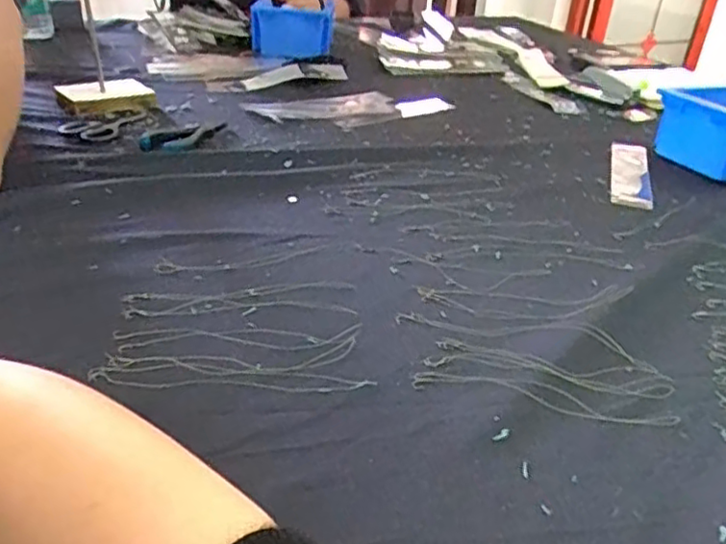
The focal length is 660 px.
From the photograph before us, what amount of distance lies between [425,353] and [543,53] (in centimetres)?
98.8

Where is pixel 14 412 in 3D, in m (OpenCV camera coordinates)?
(-0.131, 0.053, 0.249)

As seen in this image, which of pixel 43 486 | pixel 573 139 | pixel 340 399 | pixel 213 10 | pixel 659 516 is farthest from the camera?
pixel 213 10

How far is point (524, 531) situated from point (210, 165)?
18.41 inches

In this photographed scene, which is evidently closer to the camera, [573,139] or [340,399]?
[340,399]

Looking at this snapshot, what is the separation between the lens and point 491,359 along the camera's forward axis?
0.44 m

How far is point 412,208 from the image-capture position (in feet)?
2.06

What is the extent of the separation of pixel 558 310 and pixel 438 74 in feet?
2.32

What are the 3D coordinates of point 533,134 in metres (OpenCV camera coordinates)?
(0.215, -0.174, 0.841)

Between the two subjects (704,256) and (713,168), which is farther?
(713,168)

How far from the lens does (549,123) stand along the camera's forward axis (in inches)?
35.23

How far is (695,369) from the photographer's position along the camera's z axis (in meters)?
0.44

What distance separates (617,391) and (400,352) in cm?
13.9

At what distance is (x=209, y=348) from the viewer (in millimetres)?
424

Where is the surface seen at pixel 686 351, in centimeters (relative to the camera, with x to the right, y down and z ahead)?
(22.5, 5.5, 46.3)

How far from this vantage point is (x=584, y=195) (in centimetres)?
68.7

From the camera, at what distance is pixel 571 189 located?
69.5 cm

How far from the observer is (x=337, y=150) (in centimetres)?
73.9

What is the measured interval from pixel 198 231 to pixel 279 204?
89 millimetres

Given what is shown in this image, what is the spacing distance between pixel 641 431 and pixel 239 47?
921 millimetres

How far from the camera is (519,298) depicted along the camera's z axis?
50.5cm

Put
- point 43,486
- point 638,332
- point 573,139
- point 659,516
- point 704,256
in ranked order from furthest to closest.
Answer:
point 573,139 > point 704,256 > point 638,332 > point 659,516 > point 43,486

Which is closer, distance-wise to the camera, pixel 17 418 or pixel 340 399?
pixel 17 418
